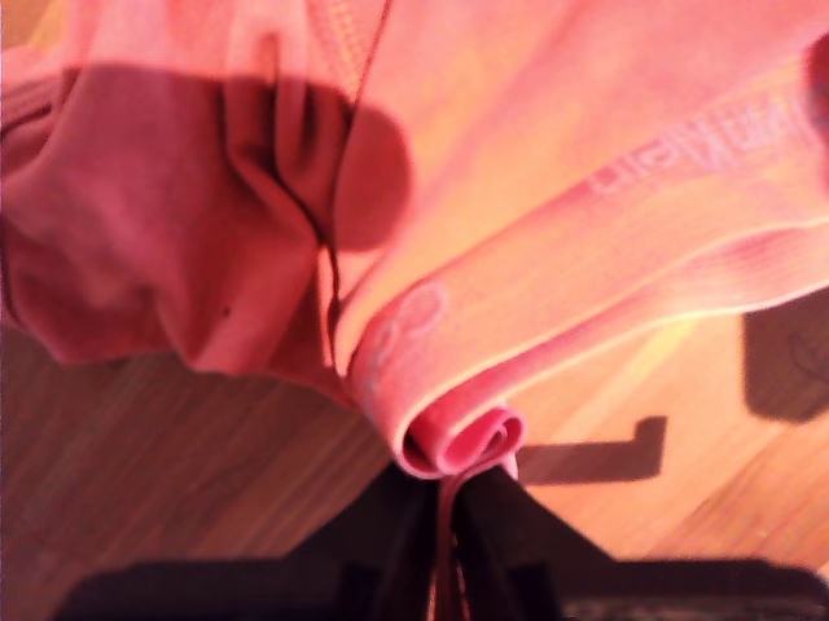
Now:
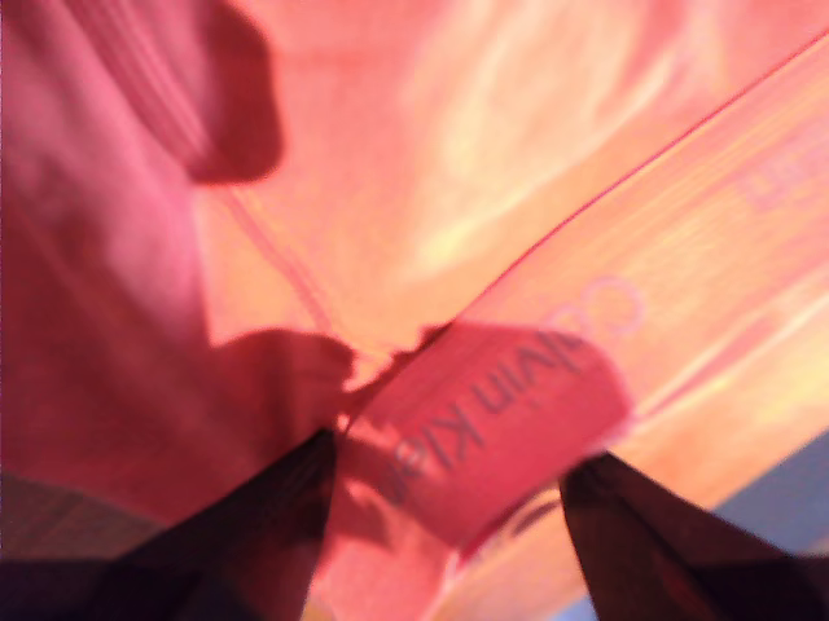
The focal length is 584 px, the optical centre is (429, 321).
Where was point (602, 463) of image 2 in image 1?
on the gripper
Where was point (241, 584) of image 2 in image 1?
on the gripper
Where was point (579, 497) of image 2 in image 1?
on the gripper
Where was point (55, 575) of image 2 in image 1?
on the gripper
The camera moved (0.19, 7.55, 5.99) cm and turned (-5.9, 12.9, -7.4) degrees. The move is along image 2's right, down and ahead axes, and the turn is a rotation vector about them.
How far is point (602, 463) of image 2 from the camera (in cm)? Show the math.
Same point in image 1: it moves with the camera, so can't triangulate
Depth ≈ 10.9 cm
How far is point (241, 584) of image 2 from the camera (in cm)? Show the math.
Same point in image 1: it moves with the camera, so can't triangulate
Depth ≈ 8.5 cm
